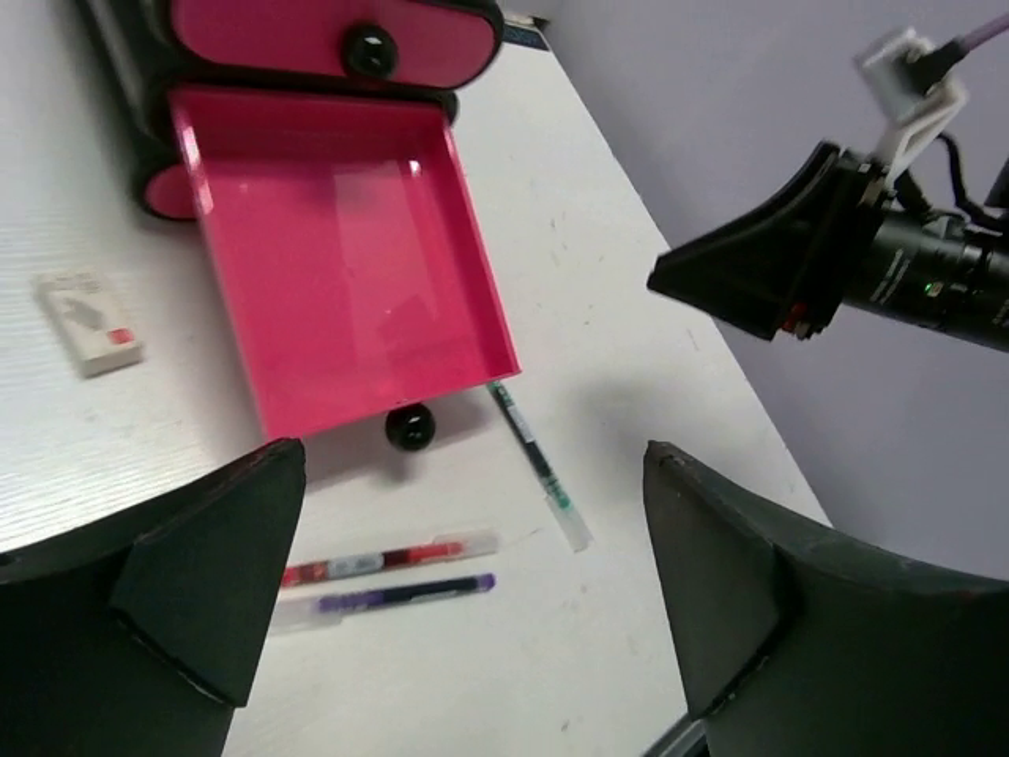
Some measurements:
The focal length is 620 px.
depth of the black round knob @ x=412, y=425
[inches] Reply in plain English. The black round knob @ x=412, y=425 lies at roughly 14.1 inches from the camera.
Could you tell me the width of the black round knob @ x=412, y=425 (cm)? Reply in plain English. The span of the black round knob @ x=412, y=425 from edge to edge is 3.0 centimeters.
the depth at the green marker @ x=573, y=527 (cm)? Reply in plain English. Seen from the camera, the green marker @ x=573, y=527 lies at a depth of 44.5 centimeters.
